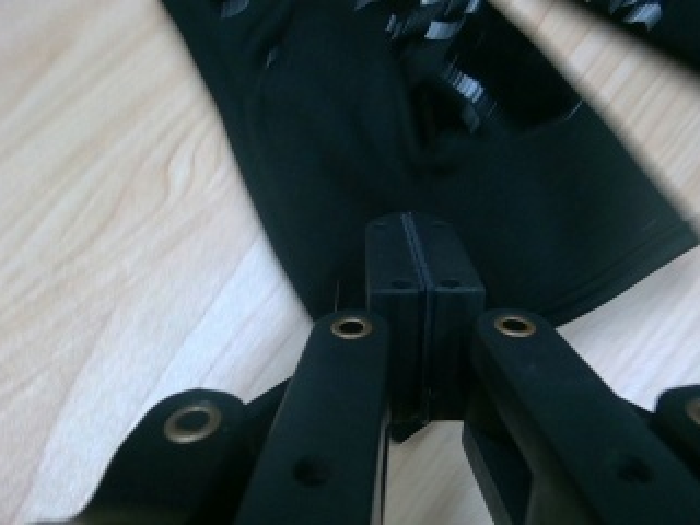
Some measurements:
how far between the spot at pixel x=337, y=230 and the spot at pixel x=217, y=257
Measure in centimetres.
Approximately 3.6 cm

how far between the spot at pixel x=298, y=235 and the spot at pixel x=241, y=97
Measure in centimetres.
Approximately 5.6 cm

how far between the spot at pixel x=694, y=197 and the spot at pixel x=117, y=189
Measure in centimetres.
Approximately 16.9 cm

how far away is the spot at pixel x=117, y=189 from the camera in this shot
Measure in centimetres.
Approximately 14.7 cm

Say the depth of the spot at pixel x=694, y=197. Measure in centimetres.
Approximately 12.9 cm

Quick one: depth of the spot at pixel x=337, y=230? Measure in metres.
Approximately 0.123 m

